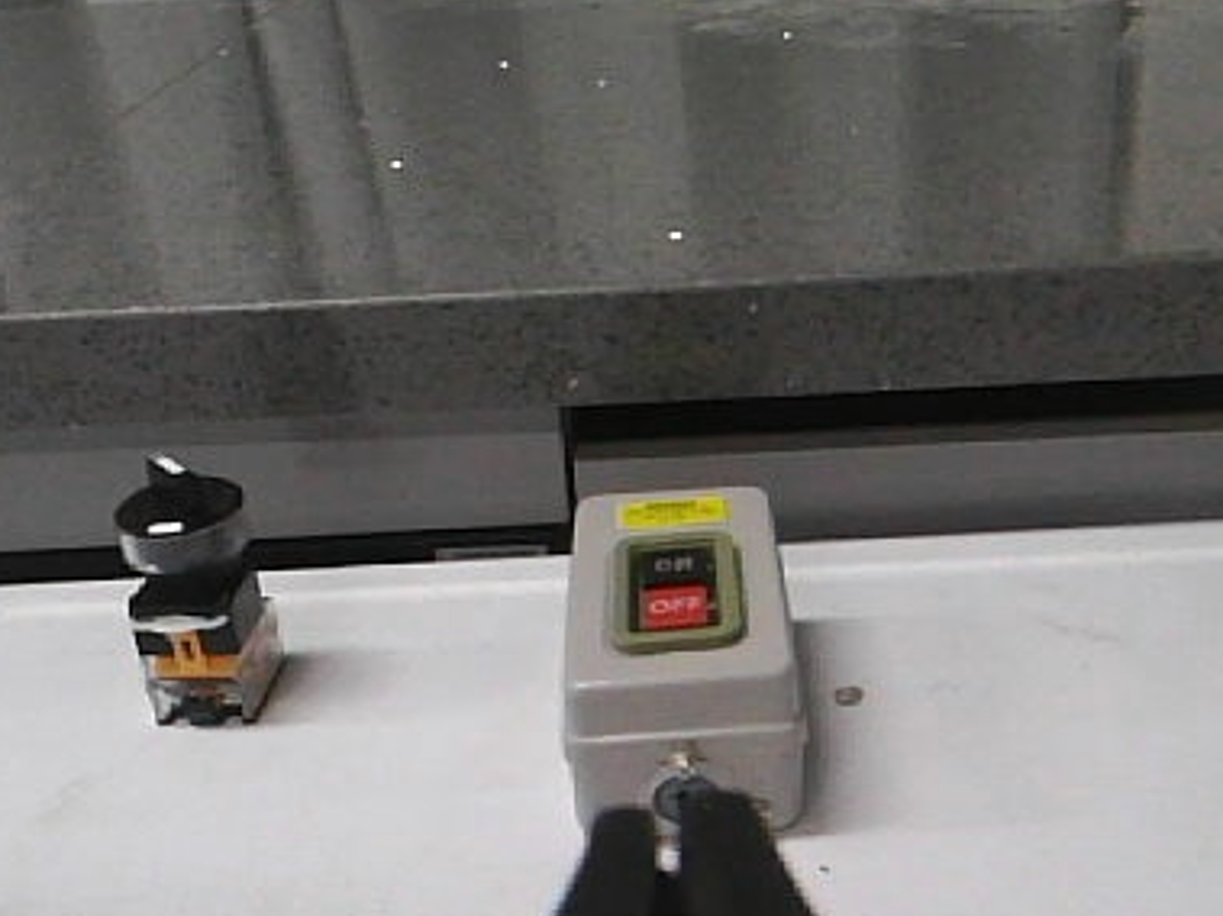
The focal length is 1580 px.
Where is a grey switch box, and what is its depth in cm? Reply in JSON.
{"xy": [685, 685], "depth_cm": 37.4}
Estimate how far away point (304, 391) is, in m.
0.50
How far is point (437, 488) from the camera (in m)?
0.54
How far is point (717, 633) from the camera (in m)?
0.39
